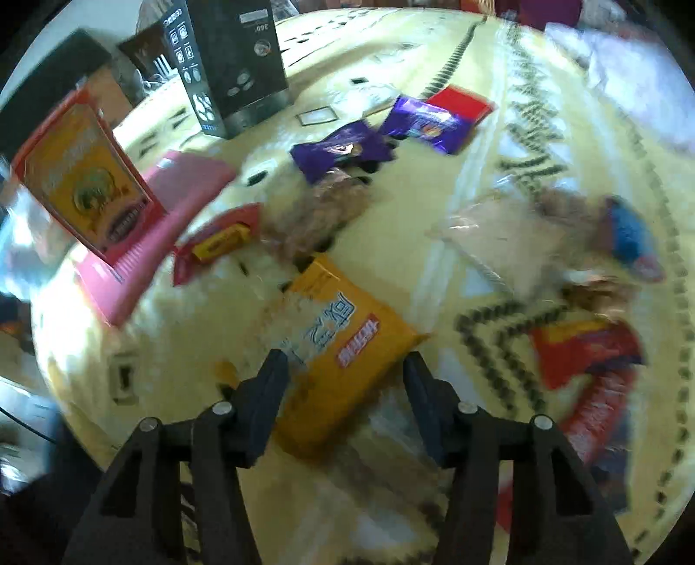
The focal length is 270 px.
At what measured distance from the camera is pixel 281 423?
107mm

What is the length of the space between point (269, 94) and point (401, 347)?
26.7cm

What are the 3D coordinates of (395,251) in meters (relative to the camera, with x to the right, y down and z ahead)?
(0.027, -0.021, 0.147)

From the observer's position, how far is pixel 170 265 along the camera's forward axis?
0.165 meters

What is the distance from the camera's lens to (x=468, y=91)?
0.718 ft

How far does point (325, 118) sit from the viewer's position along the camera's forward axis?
0.699 feet

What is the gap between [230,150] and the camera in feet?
0.710

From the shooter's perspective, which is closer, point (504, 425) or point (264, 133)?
point (504, 425)

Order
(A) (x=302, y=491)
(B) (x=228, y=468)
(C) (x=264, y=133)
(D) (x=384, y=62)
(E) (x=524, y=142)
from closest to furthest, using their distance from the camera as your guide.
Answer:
(B) (x=228, y=468) → (A) (x=302, y=491) → (E) (x=524, y=142) → (C) (x=264, y=133) → (D) (x=384, y=62)

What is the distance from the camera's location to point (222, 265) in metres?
0.156

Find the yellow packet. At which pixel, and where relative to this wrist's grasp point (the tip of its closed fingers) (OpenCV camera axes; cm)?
[339, 343], offset (-0.4, -1.3, -1.7)

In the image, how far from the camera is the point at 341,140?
180 mm

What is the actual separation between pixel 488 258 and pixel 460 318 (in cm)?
4.0

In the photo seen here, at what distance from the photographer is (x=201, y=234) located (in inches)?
5.98

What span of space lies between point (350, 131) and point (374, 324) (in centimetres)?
15.9

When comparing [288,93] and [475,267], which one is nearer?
[475,267]

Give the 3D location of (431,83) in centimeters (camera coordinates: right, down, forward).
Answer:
(9.8, -23.9, 22.9)

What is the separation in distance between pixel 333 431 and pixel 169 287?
0.483ft
